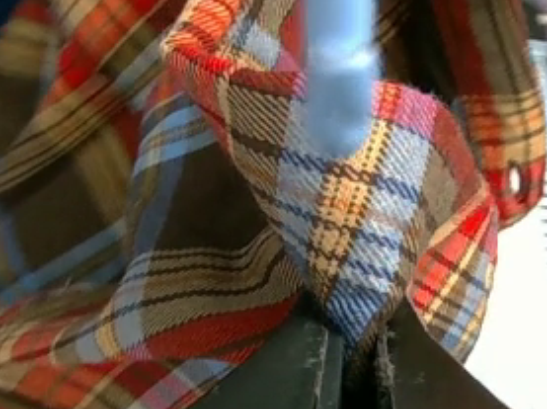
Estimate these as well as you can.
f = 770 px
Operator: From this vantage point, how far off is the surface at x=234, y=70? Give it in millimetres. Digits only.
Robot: 113
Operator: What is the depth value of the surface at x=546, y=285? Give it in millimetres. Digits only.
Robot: 514
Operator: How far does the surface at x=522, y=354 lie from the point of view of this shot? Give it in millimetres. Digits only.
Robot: 490
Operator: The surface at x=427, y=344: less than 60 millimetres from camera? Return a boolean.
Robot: false
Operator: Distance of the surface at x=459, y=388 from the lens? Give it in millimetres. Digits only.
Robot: 87
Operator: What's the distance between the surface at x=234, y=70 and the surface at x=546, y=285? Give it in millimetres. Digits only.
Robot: 451
